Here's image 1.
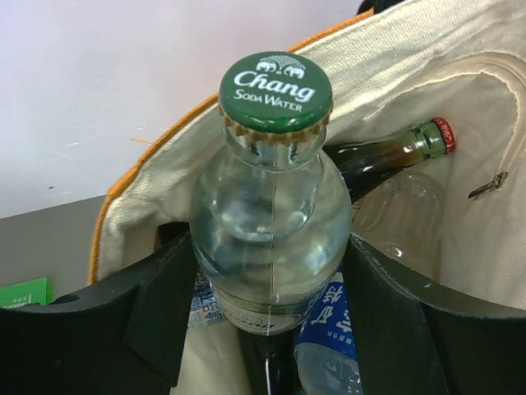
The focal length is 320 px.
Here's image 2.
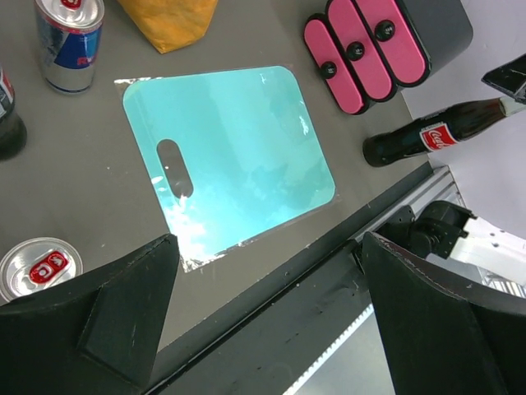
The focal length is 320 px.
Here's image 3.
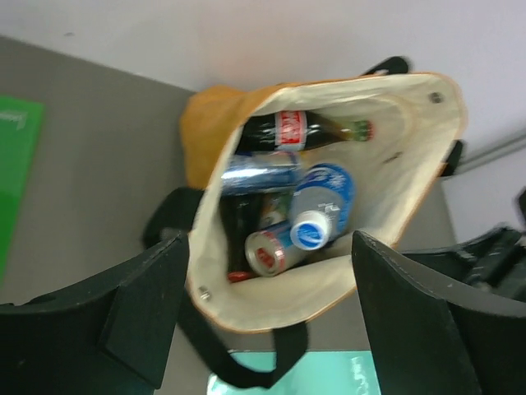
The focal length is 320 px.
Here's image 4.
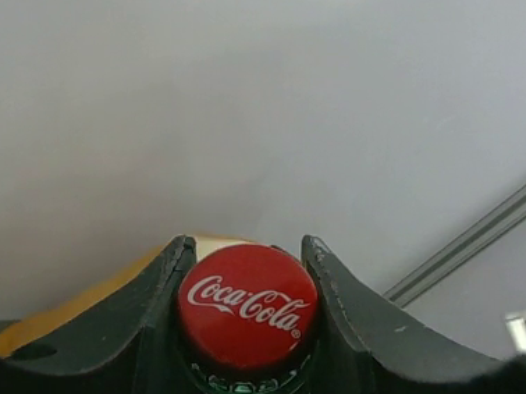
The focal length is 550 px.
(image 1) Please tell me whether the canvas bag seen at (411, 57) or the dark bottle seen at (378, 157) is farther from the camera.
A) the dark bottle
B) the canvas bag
A)
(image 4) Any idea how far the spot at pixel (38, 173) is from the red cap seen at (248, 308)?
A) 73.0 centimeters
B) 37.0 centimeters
B)
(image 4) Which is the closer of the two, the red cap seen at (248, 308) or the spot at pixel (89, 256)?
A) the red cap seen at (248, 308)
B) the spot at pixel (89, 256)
A)
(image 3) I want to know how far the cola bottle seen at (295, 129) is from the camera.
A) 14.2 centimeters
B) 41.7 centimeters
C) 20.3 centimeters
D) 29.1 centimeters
B)
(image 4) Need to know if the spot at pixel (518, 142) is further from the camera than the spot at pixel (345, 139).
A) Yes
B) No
A)
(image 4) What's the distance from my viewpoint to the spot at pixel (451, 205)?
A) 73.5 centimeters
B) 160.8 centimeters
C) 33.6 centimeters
A)
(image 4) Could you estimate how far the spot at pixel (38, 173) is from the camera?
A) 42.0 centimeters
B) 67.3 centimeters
A)
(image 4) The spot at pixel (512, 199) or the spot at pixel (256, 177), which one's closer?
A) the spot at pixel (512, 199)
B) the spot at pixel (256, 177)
B)
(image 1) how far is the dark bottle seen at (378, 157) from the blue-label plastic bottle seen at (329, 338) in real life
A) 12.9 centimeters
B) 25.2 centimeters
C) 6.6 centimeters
A)
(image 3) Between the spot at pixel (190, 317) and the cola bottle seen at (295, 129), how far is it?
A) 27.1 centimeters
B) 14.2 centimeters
A)
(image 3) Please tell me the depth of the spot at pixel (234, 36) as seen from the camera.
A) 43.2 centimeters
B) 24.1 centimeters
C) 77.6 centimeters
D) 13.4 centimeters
A)
